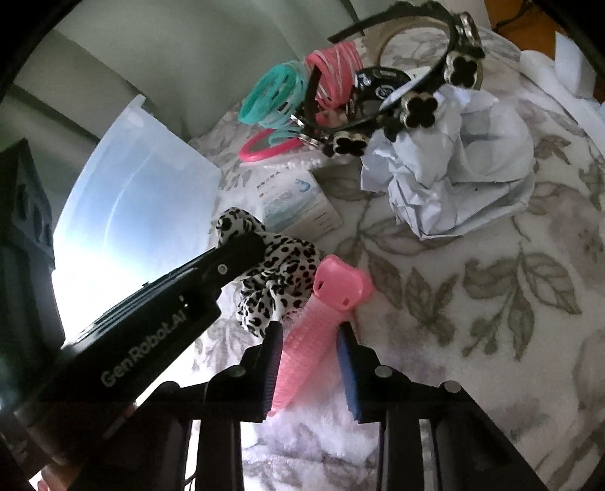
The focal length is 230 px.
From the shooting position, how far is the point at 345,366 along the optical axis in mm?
93

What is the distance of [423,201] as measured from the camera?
75 mm

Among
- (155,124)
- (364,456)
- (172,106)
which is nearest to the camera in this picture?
(364,456)

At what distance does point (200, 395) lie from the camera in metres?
0.065

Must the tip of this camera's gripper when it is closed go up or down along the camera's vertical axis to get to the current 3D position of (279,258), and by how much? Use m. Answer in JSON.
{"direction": "up", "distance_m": 0.041}

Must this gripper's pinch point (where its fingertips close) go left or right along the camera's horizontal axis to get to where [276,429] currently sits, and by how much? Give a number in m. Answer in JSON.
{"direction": "left", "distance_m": 0.022}

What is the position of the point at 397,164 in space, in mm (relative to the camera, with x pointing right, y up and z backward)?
(36, 40, -81)

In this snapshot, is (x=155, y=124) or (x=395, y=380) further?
(x=155, y=124)

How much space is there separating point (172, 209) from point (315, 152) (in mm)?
162

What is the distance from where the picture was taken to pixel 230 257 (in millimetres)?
109

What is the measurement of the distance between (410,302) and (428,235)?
1.48 inches

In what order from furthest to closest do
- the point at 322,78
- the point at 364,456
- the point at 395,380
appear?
the point at 322,78 > the point at 364,456 > the point at 395,380

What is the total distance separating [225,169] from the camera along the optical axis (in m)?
0.283

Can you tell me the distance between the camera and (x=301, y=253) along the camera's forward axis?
0.133 m

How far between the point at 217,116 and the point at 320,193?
384mm

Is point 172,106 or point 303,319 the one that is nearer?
point 303,319

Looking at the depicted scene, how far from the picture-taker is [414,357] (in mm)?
104

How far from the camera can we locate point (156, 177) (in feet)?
0.626

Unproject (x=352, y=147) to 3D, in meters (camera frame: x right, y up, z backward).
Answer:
(0.021, 0.053, -0.093)

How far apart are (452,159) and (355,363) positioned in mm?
91

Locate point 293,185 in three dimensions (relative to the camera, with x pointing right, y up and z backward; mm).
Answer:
(-9, 56, -155)

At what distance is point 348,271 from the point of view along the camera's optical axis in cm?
11.2

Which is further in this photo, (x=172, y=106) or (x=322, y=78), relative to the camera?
(x=172, y=106)

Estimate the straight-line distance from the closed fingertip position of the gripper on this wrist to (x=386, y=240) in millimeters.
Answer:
70

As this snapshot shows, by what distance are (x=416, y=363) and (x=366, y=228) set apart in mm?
86

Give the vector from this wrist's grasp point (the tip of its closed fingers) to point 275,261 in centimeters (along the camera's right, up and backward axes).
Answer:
(-1.9, 3.9, -0.2)

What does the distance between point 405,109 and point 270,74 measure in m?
0.153
